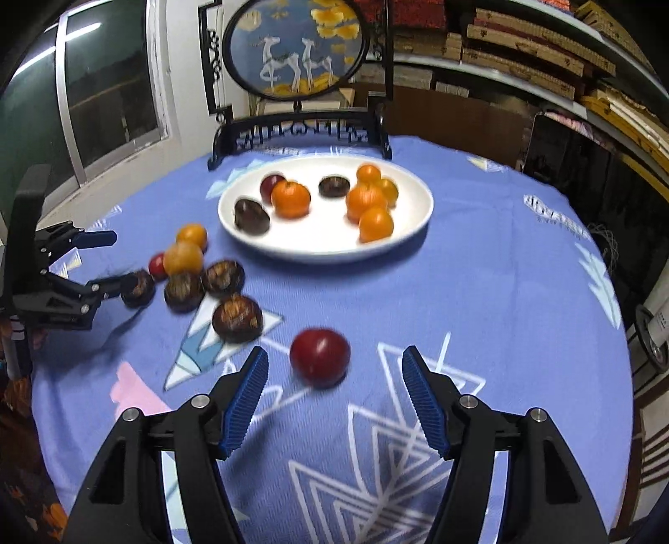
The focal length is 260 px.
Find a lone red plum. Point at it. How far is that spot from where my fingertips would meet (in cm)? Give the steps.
Where the fingertips would meet: pixel (338, 355), depth ≈ 12.9 cm
Lone red plum: pixel (320, 356), depth ≈ 14.5 cm
Ahead = object depth - fingertip depth = 14.5 - 12.9 = 1.6 cm
Right of the fingertips ≈ -1.0 cm
Down from the fingertips ≈ 0.5 cm
Straight-line distance = √(ahead² + right² + down²) = √(1.6² + (-1.0)² + 0.5²) = 2.0 cm
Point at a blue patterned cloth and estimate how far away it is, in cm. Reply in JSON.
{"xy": [481, 293], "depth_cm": 21.5}
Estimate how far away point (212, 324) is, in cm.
18.2
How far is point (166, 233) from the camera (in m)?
0.299
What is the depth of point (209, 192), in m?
0.382
